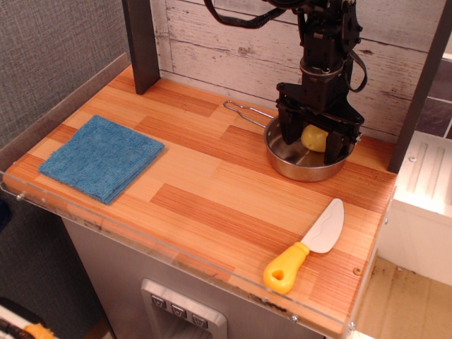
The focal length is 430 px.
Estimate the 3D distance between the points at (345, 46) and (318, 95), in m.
0.055
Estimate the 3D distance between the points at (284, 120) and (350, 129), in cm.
7.4
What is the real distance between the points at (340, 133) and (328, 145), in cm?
2.2
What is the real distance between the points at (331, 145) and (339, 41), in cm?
10.4
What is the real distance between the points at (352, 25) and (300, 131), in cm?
14.9
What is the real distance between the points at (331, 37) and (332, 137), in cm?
10.1
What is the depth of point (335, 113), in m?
0.419
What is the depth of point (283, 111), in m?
0.459
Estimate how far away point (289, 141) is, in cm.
48.7
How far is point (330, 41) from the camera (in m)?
0.371
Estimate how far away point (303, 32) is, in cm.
39.1
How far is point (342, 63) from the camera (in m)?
0.399
